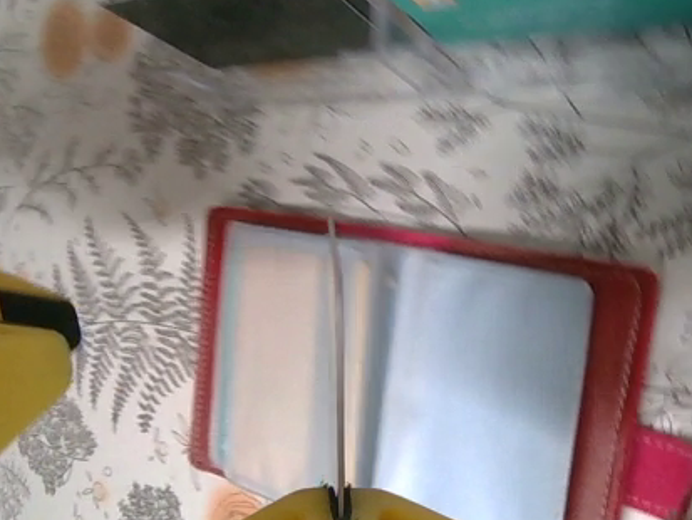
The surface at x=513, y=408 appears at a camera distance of 18.0 cm.
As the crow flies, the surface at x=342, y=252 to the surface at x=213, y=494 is 12.1 cm.
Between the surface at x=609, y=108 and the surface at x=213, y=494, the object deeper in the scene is the surface at x=213, y=494.
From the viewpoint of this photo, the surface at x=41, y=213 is 33.8 cm away.
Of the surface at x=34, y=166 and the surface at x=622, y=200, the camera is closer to the surface at x=622, y=200.
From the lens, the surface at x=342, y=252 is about 21.5 cm away.
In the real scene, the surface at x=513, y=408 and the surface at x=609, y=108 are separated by 8.4 cm, point to point.
